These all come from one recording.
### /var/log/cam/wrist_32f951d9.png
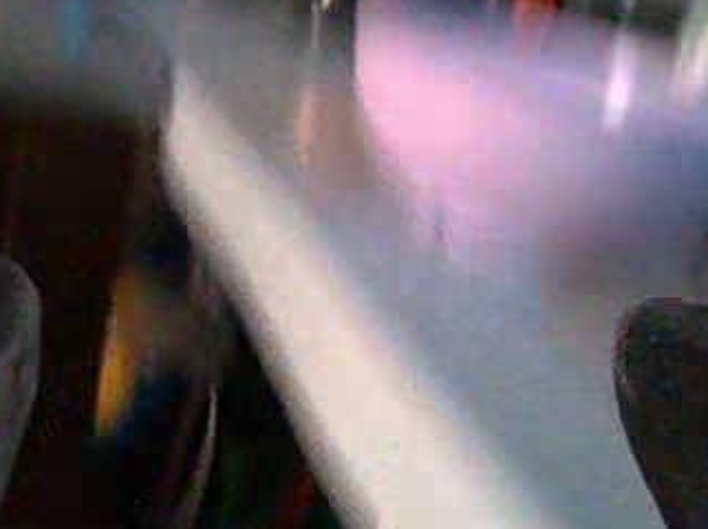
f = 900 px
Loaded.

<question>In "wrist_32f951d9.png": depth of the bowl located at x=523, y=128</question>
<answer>271 millimeters</answer>
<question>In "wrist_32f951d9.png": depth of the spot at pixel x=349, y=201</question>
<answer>320 millimeters</answer>
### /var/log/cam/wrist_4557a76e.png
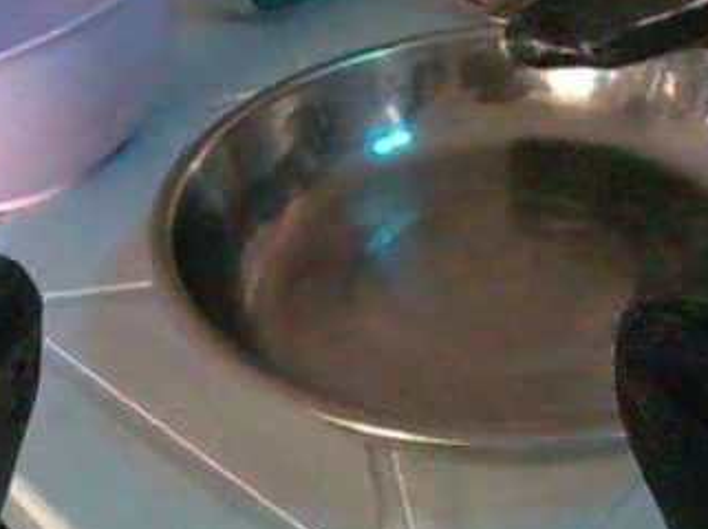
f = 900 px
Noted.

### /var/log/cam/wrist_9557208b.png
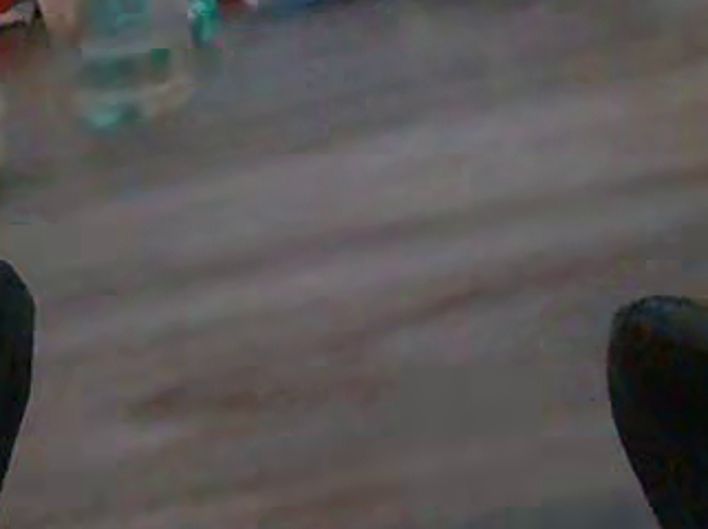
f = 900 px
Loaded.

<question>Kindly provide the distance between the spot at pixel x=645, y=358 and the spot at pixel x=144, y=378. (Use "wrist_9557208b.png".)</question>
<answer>149 millimeters</answer>
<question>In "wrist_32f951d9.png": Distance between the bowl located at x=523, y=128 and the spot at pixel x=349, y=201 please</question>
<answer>73 millimeters</answer>
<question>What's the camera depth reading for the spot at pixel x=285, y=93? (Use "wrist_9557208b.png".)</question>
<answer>397 millimeters</answer>
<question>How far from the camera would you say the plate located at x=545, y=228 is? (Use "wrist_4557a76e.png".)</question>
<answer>234 millimeters</answer>
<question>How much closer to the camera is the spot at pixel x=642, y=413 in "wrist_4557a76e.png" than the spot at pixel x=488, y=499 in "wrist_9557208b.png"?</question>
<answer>81 millimeters</answer>
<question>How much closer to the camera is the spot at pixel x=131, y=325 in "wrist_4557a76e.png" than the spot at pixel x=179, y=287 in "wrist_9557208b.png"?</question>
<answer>34 millimeters</answer>
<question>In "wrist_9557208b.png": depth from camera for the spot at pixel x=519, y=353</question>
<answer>218 millimeters</answer>
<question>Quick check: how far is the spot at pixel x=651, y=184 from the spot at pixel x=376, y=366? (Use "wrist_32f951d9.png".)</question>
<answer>104 millimeters</answer>
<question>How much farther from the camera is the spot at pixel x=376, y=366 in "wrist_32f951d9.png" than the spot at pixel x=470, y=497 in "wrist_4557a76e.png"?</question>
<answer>67 millimeters</answer>
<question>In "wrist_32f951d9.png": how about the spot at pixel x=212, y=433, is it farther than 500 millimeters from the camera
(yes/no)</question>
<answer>yes</answer>
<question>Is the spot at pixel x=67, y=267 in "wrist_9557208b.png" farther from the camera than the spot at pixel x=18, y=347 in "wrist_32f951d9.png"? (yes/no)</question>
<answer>yes</answer>
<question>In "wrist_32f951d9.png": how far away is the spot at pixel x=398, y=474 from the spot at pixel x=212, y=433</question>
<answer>734 millimeters</answer>
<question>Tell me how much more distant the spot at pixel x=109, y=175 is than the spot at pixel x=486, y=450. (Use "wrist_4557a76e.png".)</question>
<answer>109 millimeters</answer>
